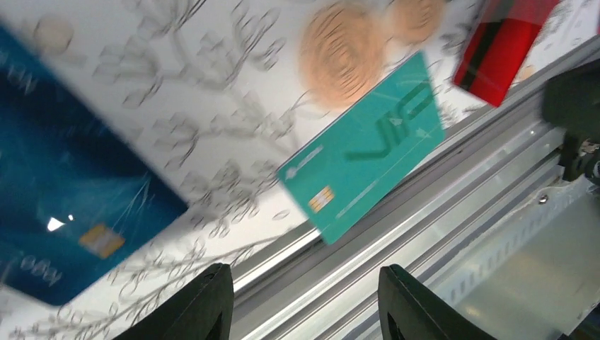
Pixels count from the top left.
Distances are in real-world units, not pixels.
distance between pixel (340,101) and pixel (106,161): 8.5 cm
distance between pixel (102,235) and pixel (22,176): 2.8 cm
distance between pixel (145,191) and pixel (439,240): 18.0 cm
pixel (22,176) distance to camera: 8.2 cm
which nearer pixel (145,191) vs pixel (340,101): pixel (145,191)
